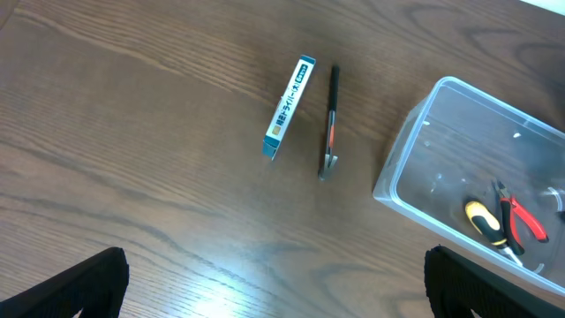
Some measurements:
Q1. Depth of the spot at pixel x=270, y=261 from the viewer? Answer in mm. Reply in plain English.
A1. 408 mm from the camera.

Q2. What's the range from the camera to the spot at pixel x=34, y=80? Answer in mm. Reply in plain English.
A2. It's roughly 435 mm from the lens.

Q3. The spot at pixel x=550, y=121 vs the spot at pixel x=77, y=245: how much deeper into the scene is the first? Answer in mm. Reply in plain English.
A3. About 81 mm further away.

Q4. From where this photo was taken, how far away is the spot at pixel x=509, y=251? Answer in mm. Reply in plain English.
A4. Roughly 426 mm.

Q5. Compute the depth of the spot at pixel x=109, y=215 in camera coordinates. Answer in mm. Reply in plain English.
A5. Roughly 406 mm from the viewpoint.

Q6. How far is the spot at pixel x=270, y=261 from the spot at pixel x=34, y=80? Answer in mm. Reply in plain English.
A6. About 451 mm.

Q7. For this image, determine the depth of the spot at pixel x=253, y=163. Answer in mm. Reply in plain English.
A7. Depth: 433 mm.

